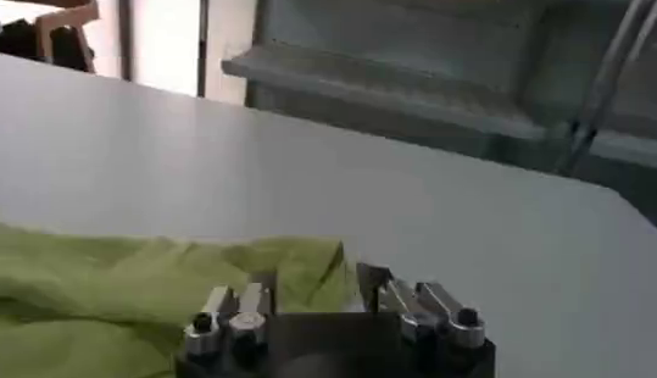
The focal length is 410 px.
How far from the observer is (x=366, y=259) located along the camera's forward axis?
34.2 centimetres

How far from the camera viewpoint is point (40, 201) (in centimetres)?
32.7

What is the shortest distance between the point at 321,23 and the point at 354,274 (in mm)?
1258

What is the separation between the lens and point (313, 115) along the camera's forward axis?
1.513 meters

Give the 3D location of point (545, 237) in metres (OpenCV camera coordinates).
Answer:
(0.229, 0.051, 0.434)

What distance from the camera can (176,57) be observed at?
1.768 metres

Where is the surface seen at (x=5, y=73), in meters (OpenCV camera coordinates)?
(-0.479, -0.171, 0.575)

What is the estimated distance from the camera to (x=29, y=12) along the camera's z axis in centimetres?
175.8

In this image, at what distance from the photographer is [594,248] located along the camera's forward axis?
0.435 m

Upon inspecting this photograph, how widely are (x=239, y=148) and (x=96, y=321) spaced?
0.954 ft

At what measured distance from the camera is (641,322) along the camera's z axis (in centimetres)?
33.7

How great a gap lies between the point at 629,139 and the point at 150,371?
133.8 cm

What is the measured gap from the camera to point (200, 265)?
28.2cm

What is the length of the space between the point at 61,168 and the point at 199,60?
746mm

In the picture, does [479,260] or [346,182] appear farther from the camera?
[346,182]

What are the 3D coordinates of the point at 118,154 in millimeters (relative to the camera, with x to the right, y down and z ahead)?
(-225, -37, 423)

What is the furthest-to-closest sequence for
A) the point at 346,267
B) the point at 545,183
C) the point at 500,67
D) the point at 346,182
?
the point at 500,67, the point at 545,183, the point at 346,182, the point at 346,267

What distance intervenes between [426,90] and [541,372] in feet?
3.430

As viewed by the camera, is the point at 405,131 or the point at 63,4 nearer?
the point at 405,131

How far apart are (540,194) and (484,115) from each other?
62.6 cm

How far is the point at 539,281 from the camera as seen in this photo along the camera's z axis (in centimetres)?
36.0

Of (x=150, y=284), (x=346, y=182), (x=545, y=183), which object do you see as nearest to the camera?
(x=150, y=284)

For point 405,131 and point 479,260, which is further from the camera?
point 405,131
